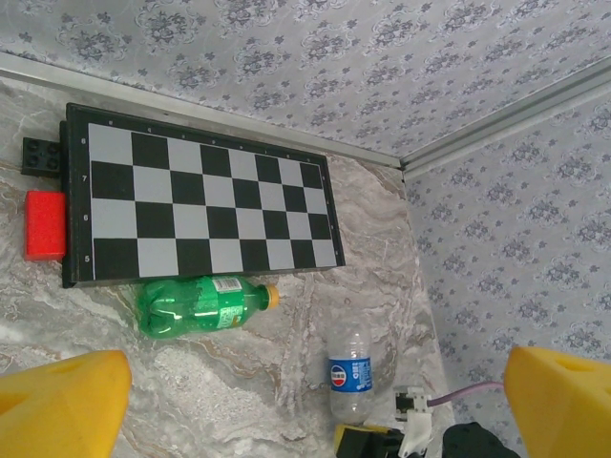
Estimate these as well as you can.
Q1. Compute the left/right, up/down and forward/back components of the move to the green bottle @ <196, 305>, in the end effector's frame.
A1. left by 12.1 centimetres, down by 16.3 centimetres, forward by 24.1 centimetres

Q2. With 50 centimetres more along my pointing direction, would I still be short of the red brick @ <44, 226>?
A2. no

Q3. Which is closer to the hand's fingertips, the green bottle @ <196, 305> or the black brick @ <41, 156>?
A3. green bottle

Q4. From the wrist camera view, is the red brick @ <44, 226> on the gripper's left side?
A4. yes

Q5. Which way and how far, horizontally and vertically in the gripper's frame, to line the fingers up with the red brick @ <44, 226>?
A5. left by 24.4 centimetres, down by 7.0 centimetres

